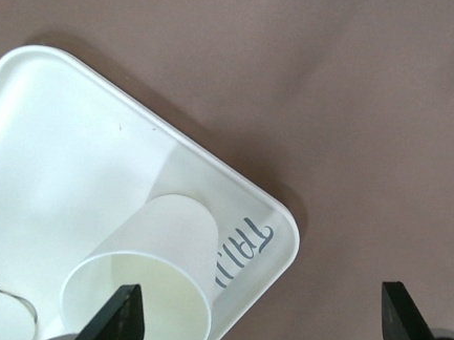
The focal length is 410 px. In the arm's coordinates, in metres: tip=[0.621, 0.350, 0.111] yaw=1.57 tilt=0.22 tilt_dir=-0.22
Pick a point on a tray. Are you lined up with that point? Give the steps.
Tray: at (55, 129)
Spot straight below the gripper: (278, 176)
Offset right in the image: about -0.143 m
Offset up in the image: about 0.035 m
Image right, in the arm's axes = (cos(yaw), sin(yaw)) = (cos(1.57), sin(1.57)) = (0.001, 1.000)
Image up, in the arm's axes = (-sin(yaw), cos(yaw)) = (-1.000, 0.001)
Move = offset right * image right + offset up * image up = -0.143 * (0.001, 1.000) + 0.035 * (-1.000, 0.001) = (-0.035, -0.143) m
New position = tip + move = (0.621, 0.350) + (-0.035, -0.143) = (0.586, 0.207) m
Length of the move = sqrt((-0.035)^2 + (-0.143)^2) = 0.147 m
Lined up (within 0.02 m)? 0.147 >= 0.02, so no
